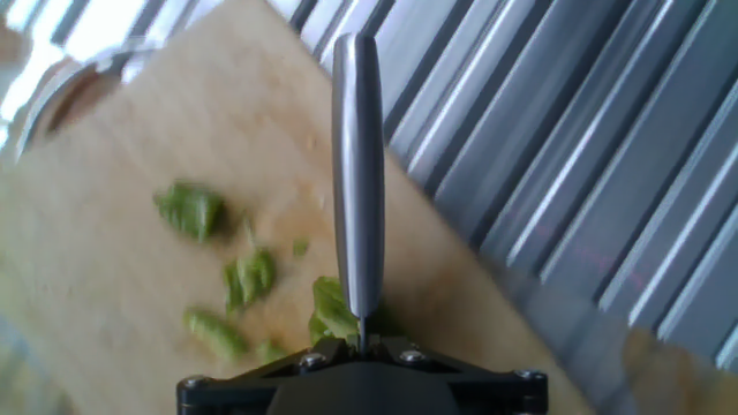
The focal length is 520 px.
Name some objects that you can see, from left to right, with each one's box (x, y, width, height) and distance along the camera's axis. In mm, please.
wooden cutting board: [0, 0, 589, 414], 288 mm
green leaf piece: [153, 181, 72, 62], 274 mm
green leaf piece: [183, 308, 65, 54], 288 mm

